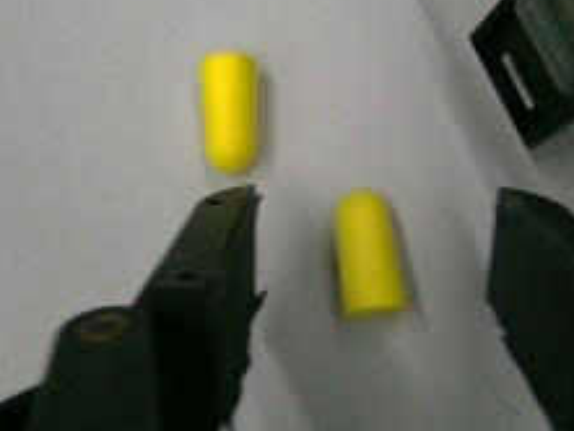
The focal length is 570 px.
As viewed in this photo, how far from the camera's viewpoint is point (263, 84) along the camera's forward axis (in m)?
0.126

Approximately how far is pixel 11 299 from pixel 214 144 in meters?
0.054

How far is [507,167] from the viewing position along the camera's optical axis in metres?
0.116

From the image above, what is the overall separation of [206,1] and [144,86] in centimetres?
2.5

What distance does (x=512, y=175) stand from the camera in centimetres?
11.5

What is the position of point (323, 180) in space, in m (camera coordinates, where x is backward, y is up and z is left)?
(-0.120, 0.008, -0.008)

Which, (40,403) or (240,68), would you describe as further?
(240,68)

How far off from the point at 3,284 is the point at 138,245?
1.18 inches

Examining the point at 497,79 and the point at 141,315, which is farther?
the point at 497,79

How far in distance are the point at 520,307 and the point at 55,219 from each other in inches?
3.78

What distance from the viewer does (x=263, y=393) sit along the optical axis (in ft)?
0.370

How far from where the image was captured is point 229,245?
75 mm

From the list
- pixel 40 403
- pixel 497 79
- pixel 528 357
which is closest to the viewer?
pixel 40 403

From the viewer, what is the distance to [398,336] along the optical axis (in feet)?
0.366

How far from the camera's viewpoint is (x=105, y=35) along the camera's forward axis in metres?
0.134

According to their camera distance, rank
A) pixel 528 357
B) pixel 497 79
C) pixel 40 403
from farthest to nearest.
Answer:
pixel 497 79
pixel 528 357
pixel 40 403

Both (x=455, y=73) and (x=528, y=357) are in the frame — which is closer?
(x=528, y=357)

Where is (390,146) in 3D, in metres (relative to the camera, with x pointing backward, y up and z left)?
(-0.120, 0.015, -0.022)

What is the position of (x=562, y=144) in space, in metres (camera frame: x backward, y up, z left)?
(-0.115, 0.015, -0.058)

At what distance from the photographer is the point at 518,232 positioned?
0.259 feet

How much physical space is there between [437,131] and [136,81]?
0.226 feet

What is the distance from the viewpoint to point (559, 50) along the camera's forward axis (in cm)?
9.2

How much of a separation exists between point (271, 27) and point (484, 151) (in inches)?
2.19
